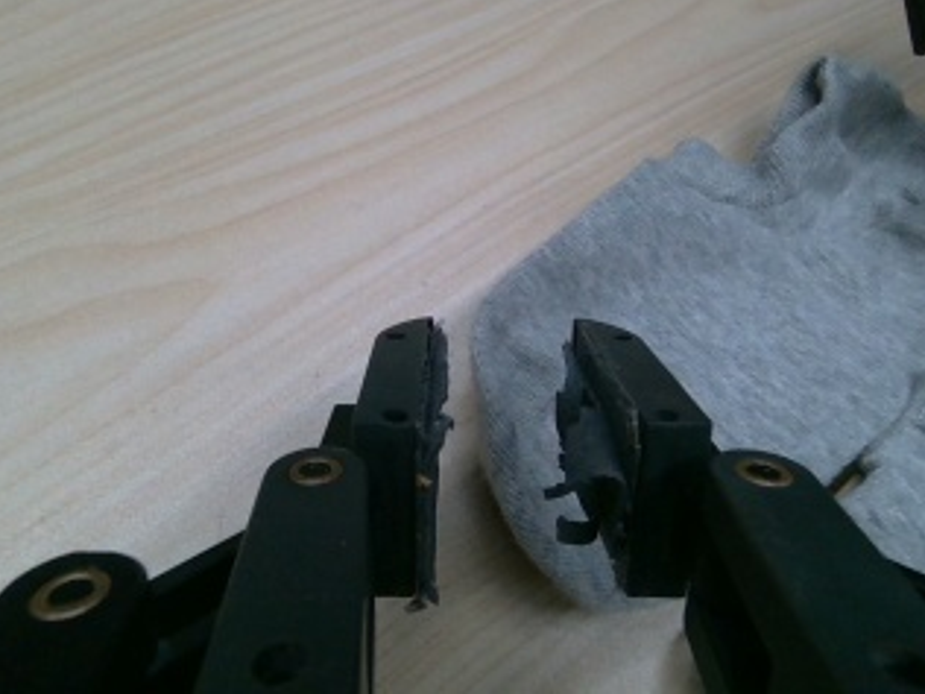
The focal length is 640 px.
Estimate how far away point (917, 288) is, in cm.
14.7
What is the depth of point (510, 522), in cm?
10.6
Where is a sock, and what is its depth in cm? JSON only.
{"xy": [800, 267], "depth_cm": 14.4}
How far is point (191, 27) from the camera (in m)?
0.183
